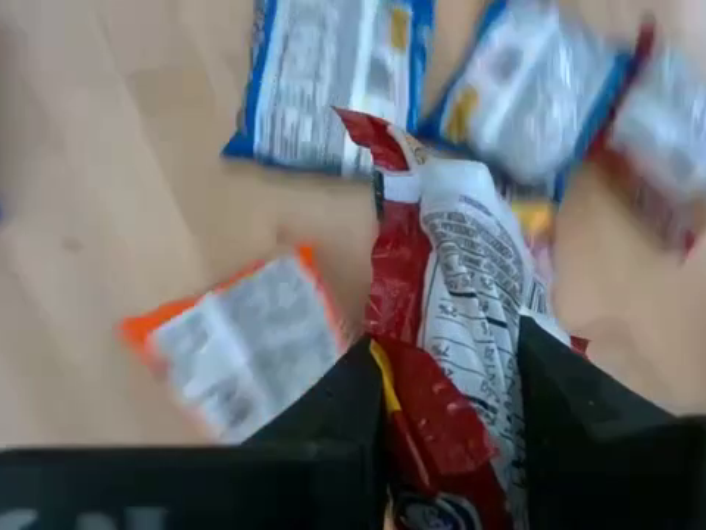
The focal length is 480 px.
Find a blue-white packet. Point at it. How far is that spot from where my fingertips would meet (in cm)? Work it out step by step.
Where the fingertips would meet: pixel (440, 344), depth ≈ 10.9 cm
Blue-white packet: pixel (522, 109), depth ≈ 30.9 cm
Ahead = object depth - fingertip depth = 30.9 - 10.9 = 20.0 cm
Right of the fingertips ≈ 7.3 cm
Down from the fingertips ≈ -11.8 cm
Total distance = √(ahead² + right² + down²) = √(20.0² + 7.3² + (-11.8)²) = 24.3 cm
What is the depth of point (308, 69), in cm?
27.8
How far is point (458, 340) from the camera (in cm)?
8.6
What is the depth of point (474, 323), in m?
0.089
